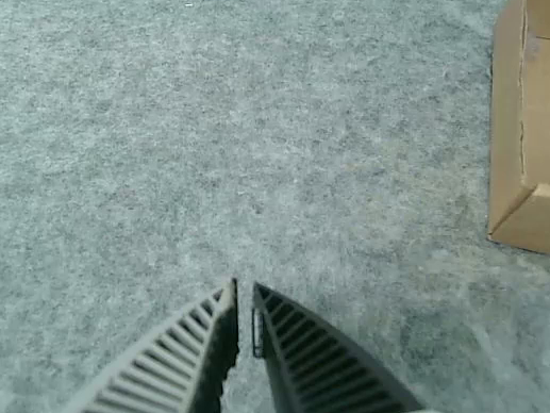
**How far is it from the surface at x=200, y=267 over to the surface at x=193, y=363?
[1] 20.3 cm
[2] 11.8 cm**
2

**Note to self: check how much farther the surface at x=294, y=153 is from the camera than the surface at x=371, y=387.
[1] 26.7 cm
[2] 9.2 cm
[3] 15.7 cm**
3

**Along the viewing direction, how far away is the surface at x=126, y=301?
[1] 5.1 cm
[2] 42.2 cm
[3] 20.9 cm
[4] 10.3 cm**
3

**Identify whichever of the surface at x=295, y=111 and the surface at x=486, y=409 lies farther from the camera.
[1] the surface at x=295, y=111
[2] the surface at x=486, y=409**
1

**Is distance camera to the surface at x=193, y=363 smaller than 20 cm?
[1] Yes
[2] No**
1

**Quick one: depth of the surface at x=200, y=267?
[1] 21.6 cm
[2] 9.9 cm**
1

